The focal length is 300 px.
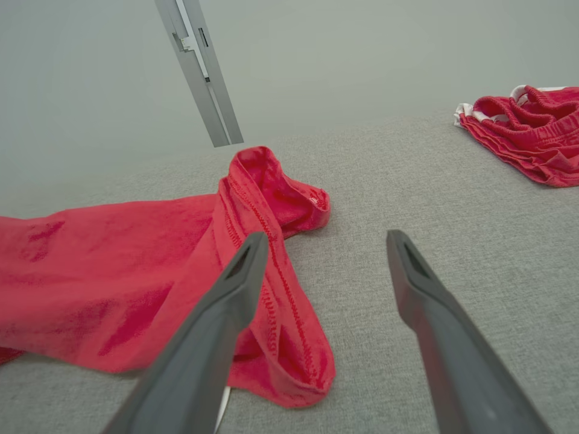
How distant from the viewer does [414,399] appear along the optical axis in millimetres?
140

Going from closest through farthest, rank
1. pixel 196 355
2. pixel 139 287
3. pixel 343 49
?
pixel 196 355
pixel 139 287
pixel 343 49

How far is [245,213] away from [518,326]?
171mm

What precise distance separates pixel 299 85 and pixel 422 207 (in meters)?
0.527

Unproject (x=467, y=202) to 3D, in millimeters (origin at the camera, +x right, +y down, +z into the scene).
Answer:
(144, -12, 230)

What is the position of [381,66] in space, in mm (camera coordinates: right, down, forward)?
(203, -334, 638)

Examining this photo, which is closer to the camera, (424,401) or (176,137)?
(424,401)

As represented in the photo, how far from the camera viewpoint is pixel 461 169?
0.874ft

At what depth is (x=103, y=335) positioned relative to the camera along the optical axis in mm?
187

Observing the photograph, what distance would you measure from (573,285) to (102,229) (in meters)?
0.326

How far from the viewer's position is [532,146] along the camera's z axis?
0.245 m

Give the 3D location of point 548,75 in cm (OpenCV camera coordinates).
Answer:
(61.1, -33.7, 63.3)

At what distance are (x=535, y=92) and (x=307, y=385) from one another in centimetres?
33.8

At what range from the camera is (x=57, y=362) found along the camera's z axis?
0.199 metres

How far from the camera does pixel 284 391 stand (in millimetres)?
148

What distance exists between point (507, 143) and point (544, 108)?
0.147 feet

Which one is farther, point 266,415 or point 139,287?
point 139,287

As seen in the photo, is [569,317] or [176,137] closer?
[569,317]

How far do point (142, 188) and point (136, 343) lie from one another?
8.86 inches

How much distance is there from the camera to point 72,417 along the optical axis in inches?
6.72

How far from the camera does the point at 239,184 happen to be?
8.10 inches

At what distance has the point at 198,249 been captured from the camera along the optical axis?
19.9cm

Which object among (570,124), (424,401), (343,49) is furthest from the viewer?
(343,49)
